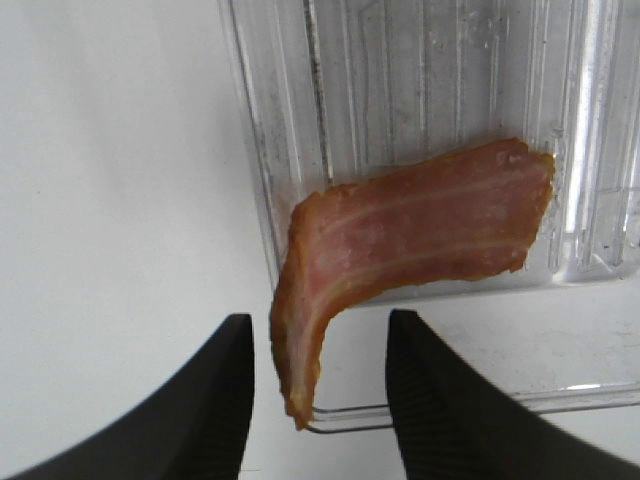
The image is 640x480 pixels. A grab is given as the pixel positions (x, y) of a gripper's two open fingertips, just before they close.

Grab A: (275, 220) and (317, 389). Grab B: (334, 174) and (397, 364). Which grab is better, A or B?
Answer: A

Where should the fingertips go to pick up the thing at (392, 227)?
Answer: [[265, 213], [326, 394]]

